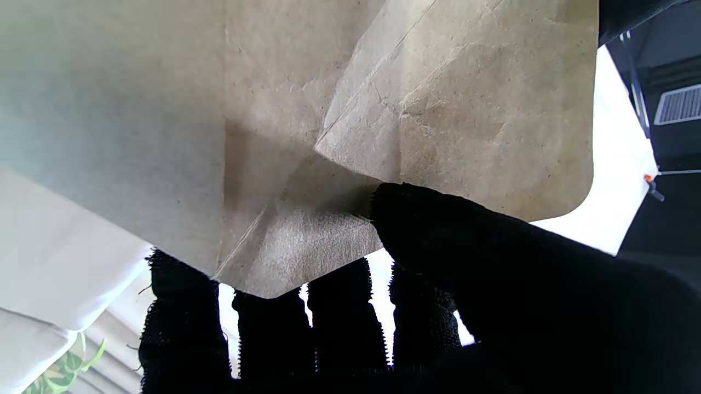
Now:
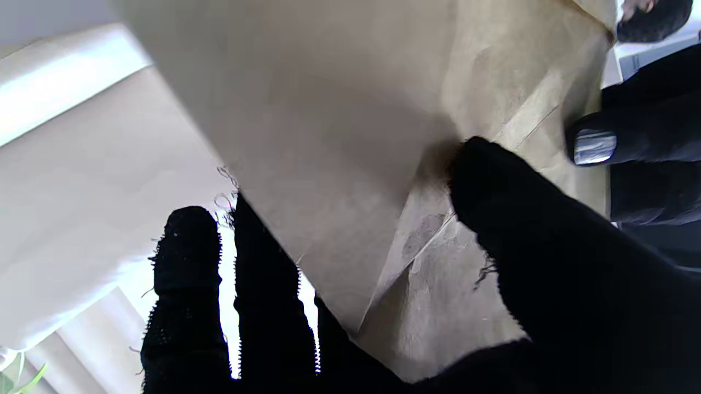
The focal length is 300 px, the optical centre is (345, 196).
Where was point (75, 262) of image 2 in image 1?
[107, 246]
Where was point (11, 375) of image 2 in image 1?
[77, 352]
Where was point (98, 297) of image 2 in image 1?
[136, 274]
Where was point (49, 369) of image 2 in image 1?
[108, 343]
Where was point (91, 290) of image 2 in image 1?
[127, 269]
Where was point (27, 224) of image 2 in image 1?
[52, 217]
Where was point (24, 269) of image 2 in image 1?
[62, 259]
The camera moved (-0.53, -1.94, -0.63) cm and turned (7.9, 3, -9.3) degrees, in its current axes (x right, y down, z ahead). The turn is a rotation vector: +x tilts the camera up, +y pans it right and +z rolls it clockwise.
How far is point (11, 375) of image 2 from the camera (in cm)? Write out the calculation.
Match in image 1: (77, 352)
Lens distortion: too large to triangulate
Estimated depth ~ 34.2 cm
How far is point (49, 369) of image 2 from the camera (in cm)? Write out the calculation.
Match in image 1: (108, 343)
Lens distortion: too large to triangulate
Estimated depth ~ 35.9 cm
